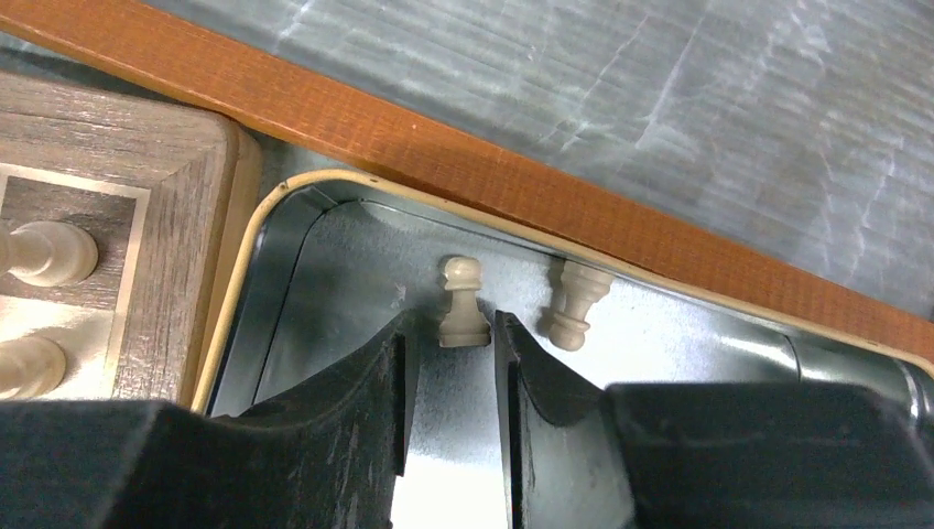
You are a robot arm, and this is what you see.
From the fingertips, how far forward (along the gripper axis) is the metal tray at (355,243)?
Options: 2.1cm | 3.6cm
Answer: 2.1cm
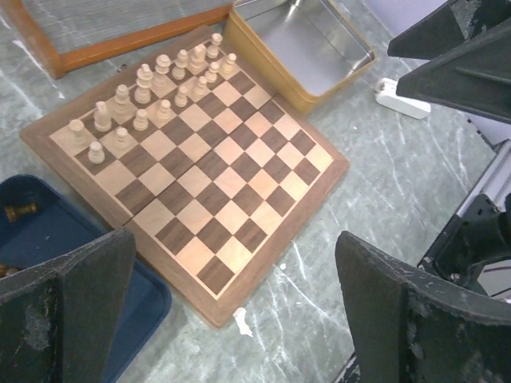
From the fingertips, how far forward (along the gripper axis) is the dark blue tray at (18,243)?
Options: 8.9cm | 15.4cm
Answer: 8.9cm
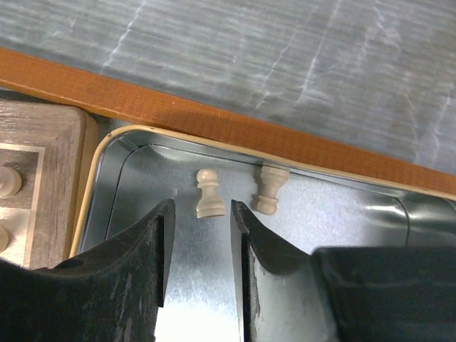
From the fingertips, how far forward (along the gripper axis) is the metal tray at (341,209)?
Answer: 2.4cm
